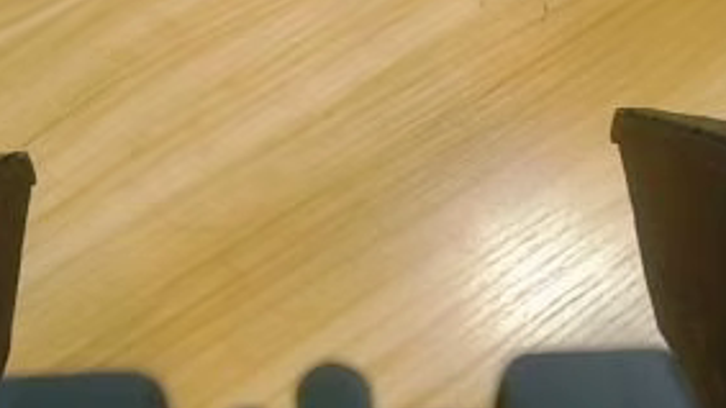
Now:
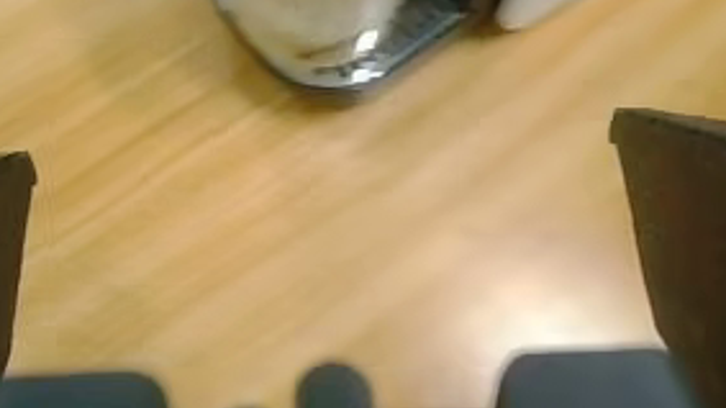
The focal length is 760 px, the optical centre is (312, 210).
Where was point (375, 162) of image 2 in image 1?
out of view
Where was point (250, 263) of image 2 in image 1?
[285, 5]
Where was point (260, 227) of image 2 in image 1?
out of view
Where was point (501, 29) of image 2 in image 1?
out of view
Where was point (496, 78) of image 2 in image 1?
out of view
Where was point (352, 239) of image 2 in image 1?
out of view
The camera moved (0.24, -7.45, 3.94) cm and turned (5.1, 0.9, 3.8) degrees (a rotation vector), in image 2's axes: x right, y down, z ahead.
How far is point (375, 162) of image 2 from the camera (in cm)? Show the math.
Match in image 1: out of view, so can't triangulate
Depth ~ 29.6 cm
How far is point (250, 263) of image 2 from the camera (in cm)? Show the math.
Match in image 1: (285, 5)
Lens distortion: small
Corrected for the turn = (285, 5) rotated by (-5.1, -0.9, -3.8) degrees = (263, 78)
Shift in y = 78 - 263 = -185 px
Pixels from centre = 78 - 210 = -132 px
Depth = (focal length * move down - pixels from centre * move ahead) / shift = (760 * (-7.45) - (-132) * 3.94) / (-185) = (-5662 - (-520.08)) / (-185) = -5141.92 / (-185) = 27.8 cm
